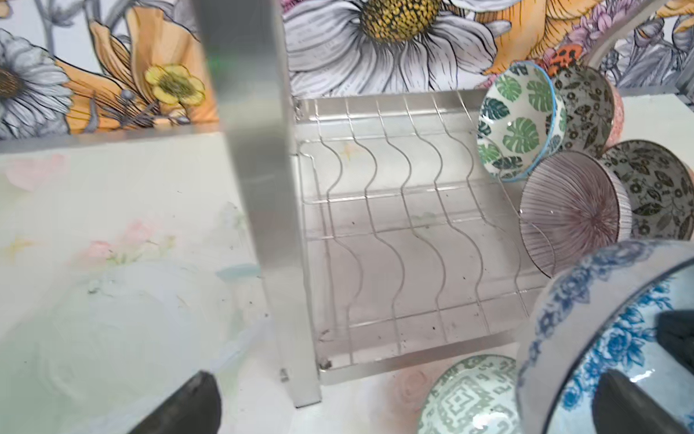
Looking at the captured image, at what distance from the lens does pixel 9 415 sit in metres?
0.341

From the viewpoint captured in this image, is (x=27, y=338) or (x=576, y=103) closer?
(x=27, y=338)

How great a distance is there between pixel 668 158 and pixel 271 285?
1.126ft

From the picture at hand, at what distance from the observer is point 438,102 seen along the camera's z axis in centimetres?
46.7

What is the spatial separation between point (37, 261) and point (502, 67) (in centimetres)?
58.5

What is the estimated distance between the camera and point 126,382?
1.150ft

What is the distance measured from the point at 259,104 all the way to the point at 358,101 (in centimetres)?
36.0

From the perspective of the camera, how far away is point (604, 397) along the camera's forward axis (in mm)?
91

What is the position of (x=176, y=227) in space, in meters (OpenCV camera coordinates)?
(-0.168, 0.007, 0.435)

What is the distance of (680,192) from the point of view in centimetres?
30.0

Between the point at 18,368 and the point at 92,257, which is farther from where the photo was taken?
the point at 92,257

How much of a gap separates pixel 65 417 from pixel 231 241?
167 millimetres

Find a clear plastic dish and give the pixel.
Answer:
[47, 382]

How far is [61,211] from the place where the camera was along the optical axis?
0.448m

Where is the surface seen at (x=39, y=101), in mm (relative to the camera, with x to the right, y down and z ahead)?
(-347, -128, 503)

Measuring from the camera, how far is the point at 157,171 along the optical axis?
47.8 cm

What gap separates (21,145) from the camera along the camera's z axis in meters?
0.526

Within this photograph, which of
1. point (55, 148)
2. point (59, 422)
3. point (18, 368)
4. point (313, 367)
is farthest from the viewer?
point (55, 148)
